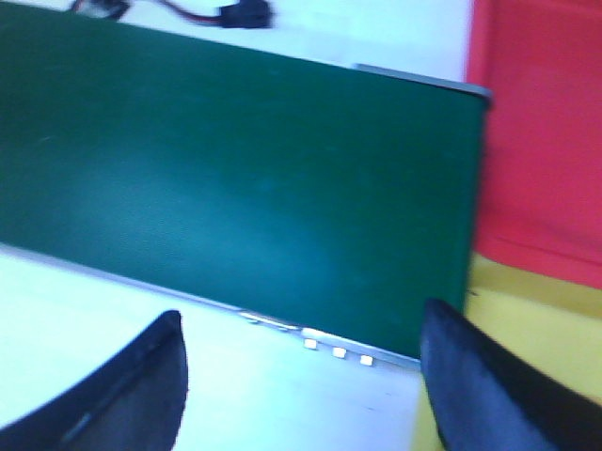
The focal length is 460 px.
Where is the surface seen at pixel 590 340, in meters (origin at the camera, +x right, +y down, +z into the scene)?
(0.182, 0.079, 0.292)

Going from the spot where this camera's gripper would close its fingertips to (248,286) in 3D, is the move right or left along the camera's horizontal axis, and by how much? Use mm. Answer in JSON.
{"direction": "left", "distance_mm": 28}

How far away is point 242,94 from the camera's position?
26.6 centimetres

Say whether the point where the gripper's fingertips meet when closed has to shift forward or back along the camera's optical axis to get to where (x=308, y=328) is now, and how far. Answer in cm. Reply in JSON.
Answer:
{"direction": "forward", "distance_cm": 11.4}

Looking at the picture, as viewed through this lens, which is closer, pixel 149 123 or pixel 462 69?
pixel 149 123

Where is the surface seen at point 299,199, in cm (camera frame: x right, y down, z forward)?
(0.1, -0.8, 24.9)

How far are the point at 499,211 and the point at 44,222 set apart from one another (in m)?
0.278

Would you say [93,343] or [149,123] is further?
[93,343]

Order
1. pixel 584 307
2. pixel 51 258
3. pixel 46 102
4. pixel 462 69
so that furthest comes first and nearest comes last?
pixel 462 69, pixel 584 307, pixel 46 102, pixel 51 258

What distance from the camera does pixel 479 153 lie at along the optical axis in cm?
25.6

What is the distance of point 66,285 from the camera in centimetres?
30.8

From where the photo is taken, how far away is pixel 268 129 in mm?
260

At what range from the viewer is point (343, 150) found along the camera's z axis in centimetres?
25.6

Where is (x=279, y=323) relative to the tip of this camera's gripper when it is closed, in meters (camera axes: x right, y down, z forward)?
(-0.012, 0.023, 0.116)

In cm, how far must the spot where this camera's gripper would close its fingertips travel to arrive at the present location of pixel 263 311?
11.9

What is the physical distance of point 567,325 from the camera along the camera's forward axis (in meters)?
0.294

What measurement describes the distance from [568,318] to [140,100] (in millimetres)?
293

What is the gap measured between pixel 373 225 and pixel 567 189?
0.164 m

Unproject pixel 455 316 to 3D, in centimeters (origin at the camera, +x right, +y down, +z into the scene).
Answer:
(3.5, 2.2, 10.2)

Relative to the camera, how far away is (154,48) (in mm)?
274

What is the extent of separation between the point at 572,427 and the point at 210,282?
0.632ft

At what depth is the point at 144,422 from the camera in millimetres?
86

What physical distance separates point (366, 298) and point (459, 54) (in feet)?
0.726

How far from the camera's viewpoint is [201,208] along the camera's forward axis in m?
0.248

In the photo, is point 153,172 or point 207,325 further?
point 207,325

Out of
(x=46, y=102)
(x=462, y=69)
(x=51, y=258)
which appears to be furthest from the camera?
(x=462, y=69)

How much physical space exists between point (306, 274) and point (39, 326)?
18.6 cm
